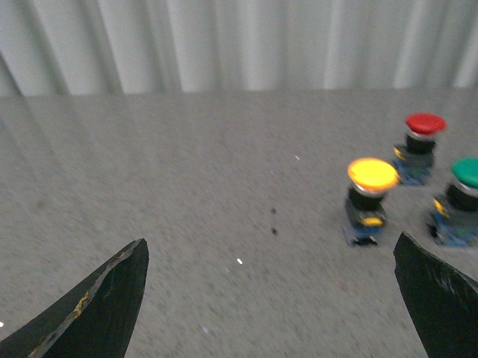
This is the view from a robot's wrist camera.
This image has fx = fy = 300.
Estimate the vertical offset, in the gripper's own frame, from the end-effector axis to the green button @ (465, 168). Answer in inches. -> The gripper's vertical error to the green button @ (465, 168), expressed in its own frame, is 1.6 in down.
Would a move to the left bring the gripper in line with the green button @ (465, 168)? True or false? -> false
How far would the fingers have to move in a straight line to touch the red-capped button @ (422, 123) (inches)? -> Roughly 11.5 in.
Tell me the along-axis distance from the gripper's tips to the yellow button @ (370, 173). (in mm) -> The yellow button @ (370, 173): 139 mm.
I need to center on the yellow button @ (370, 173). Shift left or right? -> That's right.
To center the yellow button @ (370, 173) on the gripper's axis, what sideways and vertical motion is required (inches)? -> To center the yellow button @ (370, 173) on the tool axis, the gripper moves 4.0 in to the right and 1.8 in down.
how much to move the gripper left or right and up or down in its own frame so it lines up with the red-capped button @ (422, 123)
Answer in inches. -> Move the gripper 7.3 in to the right and 1.3 in down.
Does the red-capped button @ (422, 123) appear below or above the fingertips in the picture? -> The red-capped button @ (422, 123) appears above the fingertips in the picture.
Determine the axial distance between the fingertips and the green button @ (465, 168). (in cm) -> Approx. 13.9 cm.
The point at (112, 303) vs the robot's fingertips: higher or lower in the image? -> The point at (112, 303) is lower in the image.
